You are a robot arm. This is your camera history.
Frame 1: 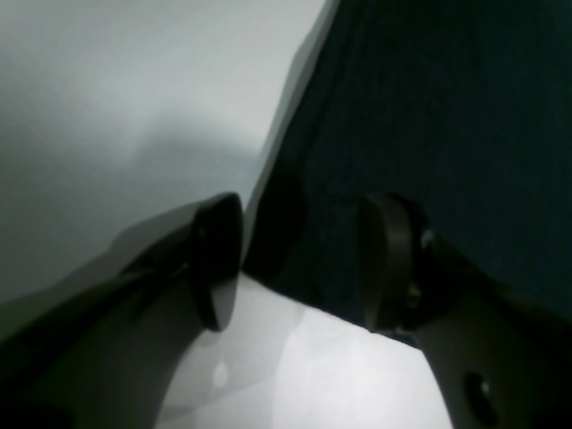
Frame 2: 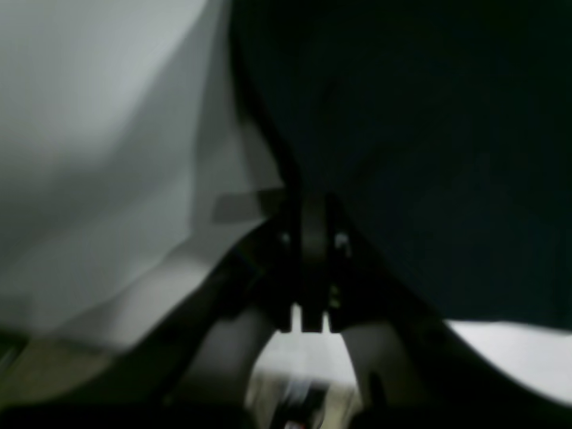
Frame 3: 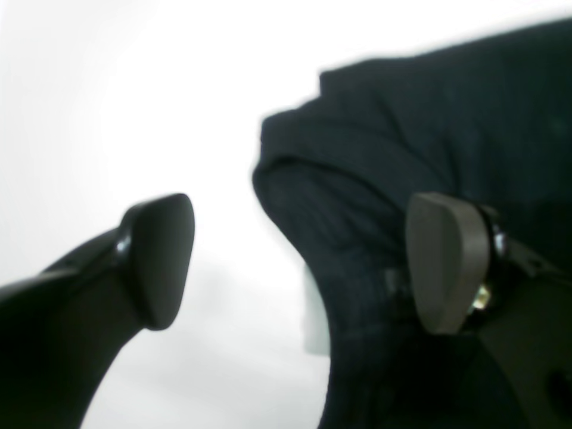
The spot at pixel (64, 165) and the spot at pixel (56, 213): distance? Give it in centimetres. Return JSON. {"answer_cm": 4.2}
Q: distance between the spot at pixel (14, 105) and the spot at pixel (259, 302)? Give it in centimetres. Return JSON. {"answer_cm": 26.9}
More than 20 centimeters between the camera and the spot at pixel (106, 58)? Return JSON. {"answer": true}
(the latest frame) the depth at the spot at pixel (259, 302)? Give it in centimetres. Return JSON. {"answer_cm": 20.6}
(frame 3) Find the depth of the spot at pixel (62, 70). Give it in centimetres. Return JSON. {"answer_cm": 25.7}
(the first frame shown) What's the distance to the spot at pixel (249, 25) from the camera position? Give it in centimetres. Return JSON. {"answer_cm": 12.4}
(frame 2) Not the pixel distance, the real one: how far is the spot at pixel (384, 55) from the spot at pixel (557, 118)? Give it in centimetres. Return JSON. {"answer_cm": 11.6}
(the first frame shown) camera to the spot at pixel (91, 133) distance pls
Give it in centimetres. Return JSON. {"answer_cm": 9.7}
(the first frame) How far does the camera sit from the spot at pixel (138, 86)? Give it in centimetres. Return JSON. {"answer_cm": 10.5}
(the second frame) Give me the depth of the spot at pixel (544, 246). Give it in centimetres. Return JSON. {"answer_cm": 16.7}
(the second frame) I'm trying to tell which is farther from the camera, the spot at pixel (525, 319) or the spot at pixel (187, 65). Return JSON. {"answer": "spot at pixel (525, 319)"}
